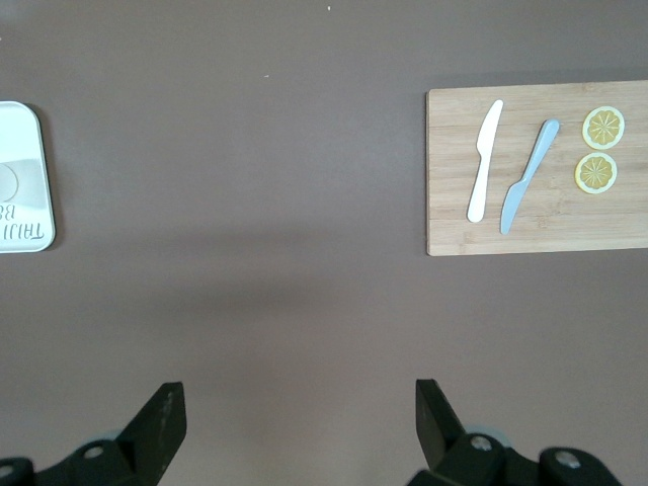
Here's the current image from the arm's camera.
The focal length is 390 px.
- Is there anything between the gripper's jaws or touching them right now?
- No, the gripper looks open and empty.
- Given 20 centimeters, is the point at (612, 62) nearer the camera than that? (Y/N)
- N
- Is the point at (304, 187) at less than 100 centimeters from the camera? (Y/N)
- Y
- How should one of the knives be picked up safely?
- By the handle, away from the blade.
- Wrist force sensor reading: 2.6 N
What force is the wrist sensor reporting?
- The wrist sensor is reporting 2.6 N.
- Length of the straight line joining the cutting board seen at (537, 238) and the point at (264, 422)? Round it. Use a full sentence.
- The cutting board seen at (537, 238) and the point at (264, 422) are 51 centimeters apart.
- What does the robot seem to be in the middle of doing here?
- It's unclear, but it may be arranging or picking up kitchen items on the table.
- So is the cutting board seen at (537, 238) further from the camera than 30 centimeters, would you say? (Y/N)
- Y
